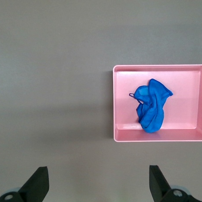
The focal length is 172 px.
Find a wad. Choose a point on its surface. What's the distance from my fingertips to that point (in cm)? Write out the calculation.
Where the fingertips would meet: pixel (99, 169), depth ~ 16.4 cm
Wad: pixel (151, 111), depth ~ 60.0 cm
Forward = object depth - fingertip depth = 60.0 - 16.4 = 43.6 cm
Right of the fingertips ~ 15.5 cm
Down from the fingertips ~ -4.4 cm
Total distance = sqrt(forward**2 + right**2 + down**2) = sqrt(43.6**2 + 15.5**2 + (-4.4)**2) = 46.5 cm
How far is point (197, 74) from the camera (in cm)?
59.7
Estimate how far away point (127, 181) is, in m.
0.68
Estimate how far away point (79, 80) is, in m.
0.61
